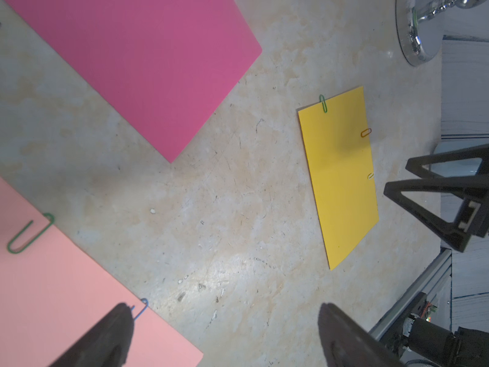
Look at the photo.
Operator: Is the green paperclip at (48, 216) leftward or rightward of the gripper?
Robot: Left for the green paperclip at (48, 216).
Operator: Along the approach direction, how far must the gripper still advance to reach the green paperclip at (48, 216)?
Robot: Approx. 4.9 cm.
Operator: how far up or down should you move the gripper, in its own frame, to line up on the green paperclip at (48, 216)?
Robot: That's 1.7 cm up, gripper frame.
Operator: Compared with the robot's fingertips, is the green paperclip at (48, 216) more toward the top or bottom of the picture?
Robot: The green paperclip at (48, 216) is nearer the top of the picture than the robot's fingertips.
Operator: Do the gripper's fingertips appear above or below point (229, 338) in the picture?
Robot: The gripper's fingertips appear above point (229, 338) in the picture.
